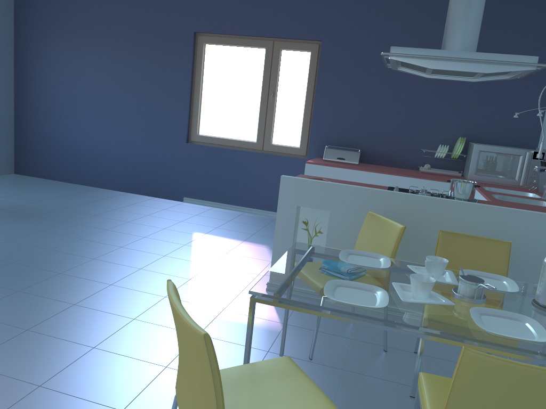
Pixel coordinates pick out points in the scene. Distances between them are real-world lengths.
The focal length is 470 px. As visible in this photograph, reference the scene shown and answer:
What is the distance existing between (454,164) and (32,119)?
5.19m

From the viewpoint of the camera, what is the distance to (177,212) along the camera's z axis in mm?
5167

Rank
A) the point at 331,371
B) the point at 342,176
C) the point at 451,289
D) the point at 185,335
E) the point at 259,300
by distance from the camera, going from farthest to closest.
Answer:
the point at 342,176
the point at 331,371
the point at 451,289
the point at 259,300
the point at 185,335

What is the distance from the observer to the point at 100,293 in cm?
290

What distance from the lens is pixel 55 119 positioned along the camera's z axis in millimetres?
6035

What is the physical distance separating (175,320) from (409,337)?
1893 mm

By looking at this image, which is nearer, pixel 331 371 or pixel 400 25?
pixel 331 371

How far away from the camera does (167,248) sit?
3.90 m

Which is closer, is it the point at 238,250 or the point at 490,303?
the point at 490,303

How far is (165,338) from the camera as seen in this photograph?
8.02 feet

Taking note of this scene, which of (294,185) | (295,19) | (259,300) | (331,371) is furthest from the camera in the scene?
(295,19)

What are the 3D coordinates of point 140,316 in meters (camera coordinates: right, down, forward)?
(-0.75, 0.63, 2.66)

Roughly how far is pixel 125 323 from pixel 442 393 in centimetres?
170

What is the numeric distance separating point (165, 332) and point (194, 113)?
3.52 m

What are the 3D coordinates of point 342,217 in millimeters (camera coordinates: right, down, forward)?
(440, 79, 2990)

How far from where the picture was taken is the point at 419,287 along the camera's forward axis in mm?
1686

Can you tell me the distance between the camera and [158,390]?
2.01 m

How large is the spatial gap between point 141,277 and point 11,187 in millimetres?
3249

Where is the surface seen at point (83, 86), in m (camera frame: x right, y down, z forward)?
(-2.34, -1.46, 5.85)

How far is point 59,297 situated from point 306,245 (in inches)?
60.8

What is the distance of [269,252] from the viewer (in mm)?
4092

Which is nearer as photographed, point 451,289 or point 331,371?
point 451,289

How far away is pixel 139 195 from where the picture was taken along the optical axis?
5865 millimetres
